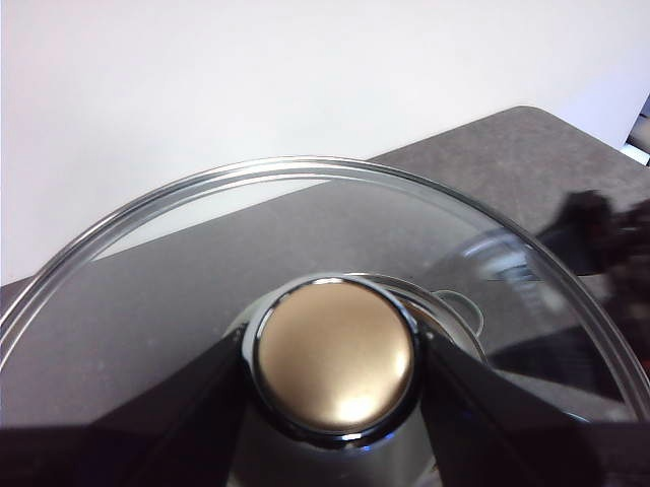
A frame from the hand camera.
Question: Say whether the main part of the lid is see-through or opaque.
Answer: see-through

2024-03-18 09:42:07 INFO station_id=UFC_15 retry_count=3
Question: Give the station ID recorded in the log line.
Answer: UFC_15

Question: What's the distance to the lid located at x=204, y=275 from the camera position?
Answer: 69.2 cm

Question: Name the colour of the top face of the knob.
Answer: copper-gold

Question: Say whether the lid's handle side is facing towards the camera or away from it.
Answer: towards the camera

